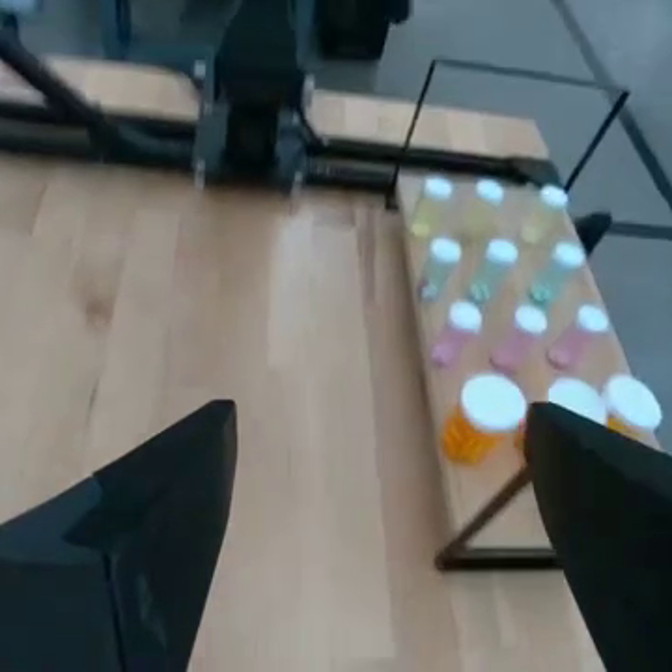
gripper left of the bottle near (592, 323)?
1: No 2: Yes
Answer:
2
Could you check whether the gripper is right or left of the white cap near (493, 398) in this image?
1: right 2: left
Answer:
2
